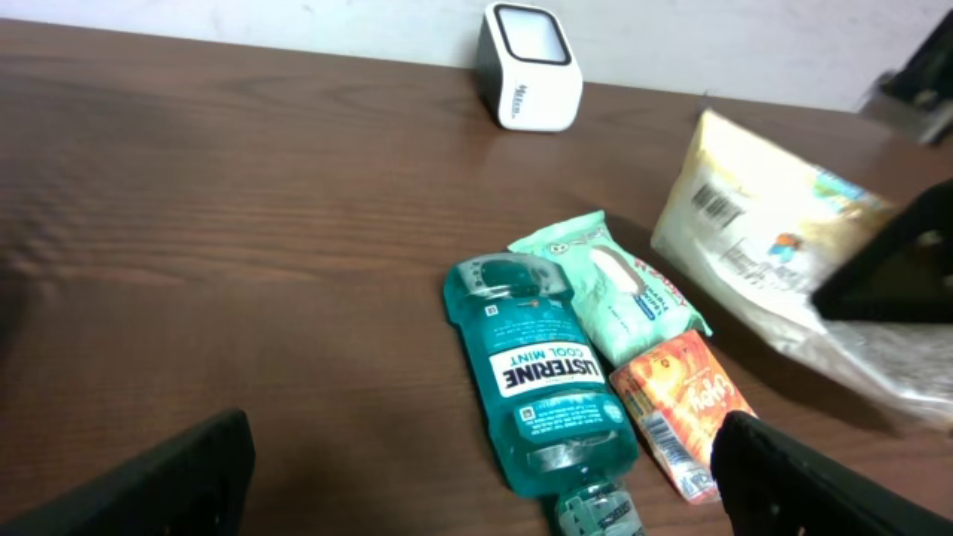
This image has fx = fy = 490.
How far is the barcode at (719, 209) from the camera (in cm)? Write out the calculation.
Actual size: about 2.5 cm
Endpoints: (697, 192), (733, 219)
Size in the image = sqrt((733 - 697)^2 + (219 - 192)^2) = 45 px
Depth = focal length * actual size / size in the image = 490 * 2.5 / 45 = 27.2 cm
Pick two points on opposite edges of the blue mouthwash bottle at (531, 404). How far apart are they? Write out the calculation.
Actual size: about 6.1 cm
Endpoints: (489, 421), (604, 375)
Size in the image = sqrt((604 - 489)^2 + (421 - 375)^2) = 124 px
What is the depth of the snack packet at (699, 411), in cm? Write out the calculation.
Actual size: about 5.3 cm
Endpoints: (650, 446), (736, 387)
Size in the image = sqrt((736 - 650)^2 + (446 - 387)^2) = 104 px
Depth = focal length * actual size / size in the image = 490 * 5.3 / 104 = 25.0 cm
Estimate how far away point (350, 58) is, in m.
0.535
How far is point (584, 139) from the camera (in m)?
0.514
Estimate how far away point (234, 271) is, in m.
0.286
